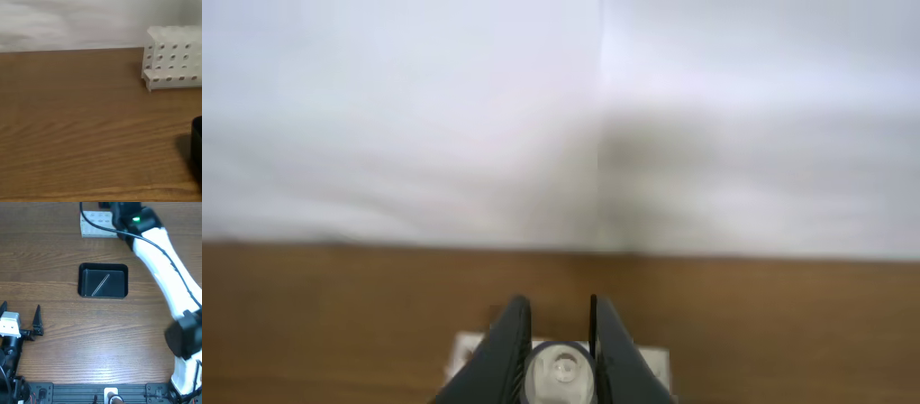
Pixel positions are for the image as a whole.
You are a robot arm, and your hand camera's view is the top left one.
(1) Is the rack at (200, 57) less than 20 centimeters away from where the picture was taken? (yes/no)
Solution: No
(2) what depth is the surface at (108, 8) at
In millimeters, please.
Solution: Approx. 594 millimeters
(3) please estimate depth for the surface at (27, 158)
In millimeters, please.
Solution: Approx. 348 millimeters
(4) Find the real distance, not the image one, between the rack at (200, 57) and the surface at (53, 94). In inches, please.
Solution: Approx. 9.8 inches
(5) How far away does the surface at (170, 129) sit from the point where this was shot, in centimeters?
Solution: Approx. 41.1 centimeters
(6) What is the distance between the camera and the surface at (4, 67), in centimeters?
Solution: Approx. 55.0 centimeters
